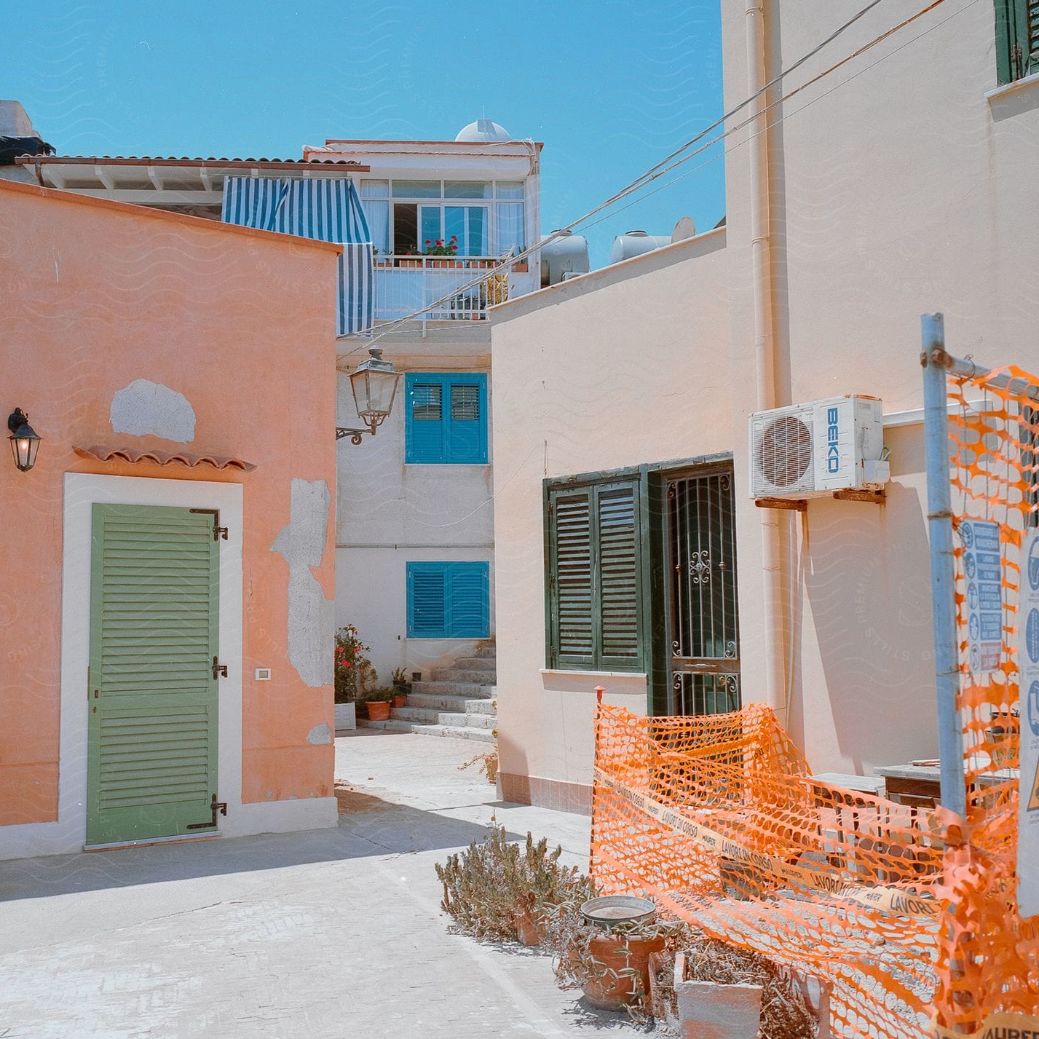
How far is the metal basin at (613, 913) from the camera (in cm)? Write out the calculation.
Edges: (580, 910), (654, 910)
True span: about 33.9 cm
Span in the image = 654 - 580 = 74 px
Focal length: about 1070 px
Depth = focal length * true span / span in the image = 1070 * 33.9 / 74 = 490.2 cm
